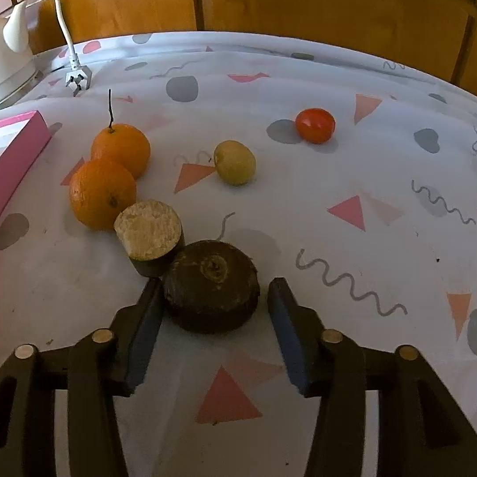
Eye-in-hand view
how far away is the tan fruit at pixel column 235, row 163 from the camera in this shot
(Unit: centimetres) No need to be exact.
16 centimetres
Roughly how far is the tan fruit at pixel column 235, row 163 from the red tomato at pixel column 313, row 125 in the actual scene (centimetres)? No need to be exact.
8 centimetres
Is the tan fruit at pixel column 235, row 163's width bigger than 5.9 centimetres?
No
